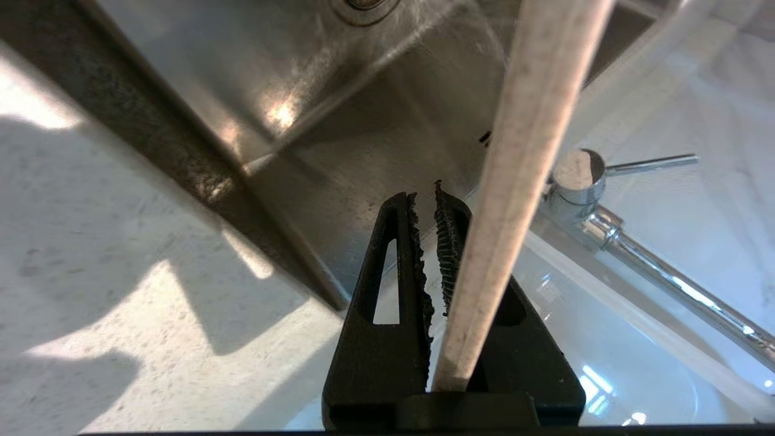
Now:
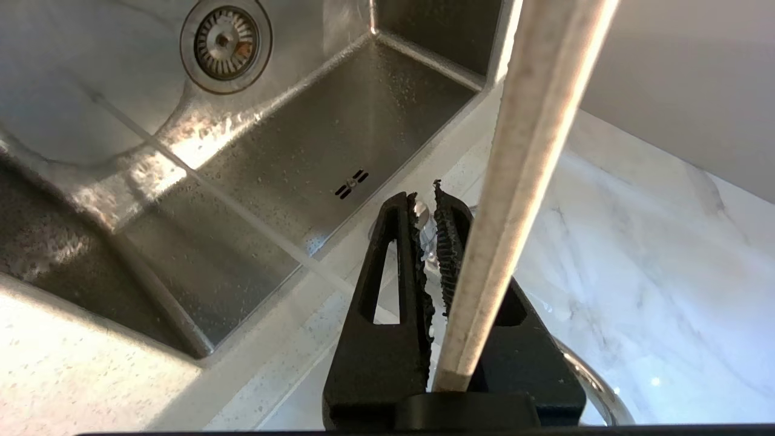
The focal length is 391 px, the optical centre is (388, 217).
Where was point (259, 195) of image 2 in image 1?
[393, 140]
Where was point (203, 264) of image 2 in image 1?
[337, 212]
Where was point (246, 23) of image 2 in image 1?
out of view
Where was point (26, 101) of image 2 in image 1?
[181, 27]
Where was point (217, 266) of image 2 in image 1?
[352, 215]
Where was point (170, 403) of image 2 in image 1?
[313, 353]
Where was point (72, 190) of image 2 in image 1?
[215, 128]
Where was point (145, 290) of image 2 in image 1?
[282, 235]
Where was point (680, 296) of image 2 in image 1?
out of view
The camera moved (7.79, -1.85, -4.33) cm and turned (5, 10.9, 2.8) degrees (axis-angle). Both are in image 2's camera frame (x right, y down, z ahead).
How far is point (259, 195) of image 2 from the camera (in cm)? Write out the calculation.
Same point in image 1: (393, 140)
Lens distortion: small
Corrected for the turn = (393, 140) rotated by (-5, -10.9, -2.8) degrees = (315, 176)
Disparity in x = 315 - 259 = 56 px
Pixels from centre = 315 - 388 = -73 px
Depth = (focal length * move right - pixels from centre * move ahead) / disparity = (391 * 7.79 - (-73) * (-4.33)) / 56 = (3045.89 - 316.09) / 56 = 2729.8 / 56 = 48.7 cm
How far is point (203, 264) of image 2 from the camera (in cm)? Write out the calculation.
Same point in image 1: (337, 212)
Lens distortion: small
Corrected for the turn = (337, 212) rotated by (-5, -10.9, -2.8) degrees = (259, 251)
Disparity in x = 259 - 203 = 56 px
Pixels from centre = 259 - 388 = -129 px
Depth = (focal length * move right - pixels from centre * move ahead) / disparity = (391 * 7.79 - (-129) * (-4.33)) / 56 = (3045.89 - 558.57) / 56 = 2487.32 / 56 = 44.4 cm
